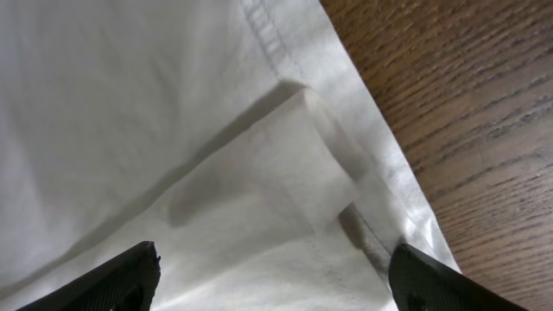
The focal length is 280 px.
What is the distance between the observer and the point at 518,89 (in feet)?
0.250

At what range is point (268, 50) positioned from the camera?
92mm

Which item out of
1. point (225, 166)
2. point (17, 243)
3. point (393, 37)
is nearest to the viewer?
point (393, 37)

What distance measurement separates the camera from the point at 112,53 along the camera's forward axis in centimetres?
10.9

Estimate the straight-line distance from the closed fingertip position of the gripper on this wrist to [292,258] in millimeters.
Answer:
18

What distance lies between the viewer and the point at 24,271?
0.558 ft

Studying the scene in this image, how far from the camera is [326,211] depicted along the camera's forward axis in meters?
0.101

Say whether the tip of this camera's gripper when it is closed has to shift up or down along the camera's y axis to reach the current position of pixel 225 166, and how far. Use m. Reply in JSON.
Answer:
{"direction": "up", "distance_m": 0.030}

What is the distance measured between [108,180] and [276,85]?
9.0cm

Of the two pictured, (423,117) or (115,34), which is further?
(115,34)

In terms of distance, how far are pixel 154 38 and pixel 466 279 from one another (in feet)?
0.399

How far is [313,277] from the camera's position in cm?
11.0

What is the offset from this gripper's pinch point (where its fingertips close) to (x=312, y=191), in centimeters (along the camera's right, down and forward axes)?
(1.4, -2.2, 0.6)

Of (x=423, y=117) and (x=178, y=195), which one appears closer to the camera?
(x=423, y=117)

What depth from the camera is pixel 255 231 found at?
110 mm

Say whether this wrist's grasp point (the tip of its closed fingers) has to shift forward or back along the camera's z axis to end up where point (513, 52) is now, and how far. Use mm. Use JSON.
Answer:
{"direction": "back", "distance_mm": 20}

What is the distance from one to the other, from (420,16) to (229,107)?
6.5cm

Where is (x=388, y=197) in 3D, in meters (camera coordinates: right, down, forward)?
(0.038, 0.014, 0.094)

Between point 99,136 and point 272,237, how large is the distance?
0.283ft

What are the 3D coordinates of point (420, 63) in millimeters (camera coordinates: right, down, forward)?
(43, -27, 81)

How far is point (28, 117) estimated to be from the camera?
132 mm

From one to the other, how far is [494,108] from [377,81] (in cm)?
3.3

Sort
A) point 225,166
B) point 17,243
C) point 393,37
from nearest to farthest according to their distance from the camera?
point 393,37
point 225,166
point 17,243

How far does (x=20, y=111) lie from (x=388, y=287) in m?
0.181

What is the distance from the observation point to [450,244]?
93 mm

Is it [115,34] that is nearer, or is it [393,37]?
[393,37]

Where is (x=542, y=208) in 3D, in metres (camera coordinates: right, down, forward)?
(0.080, 0.016, 0.083)
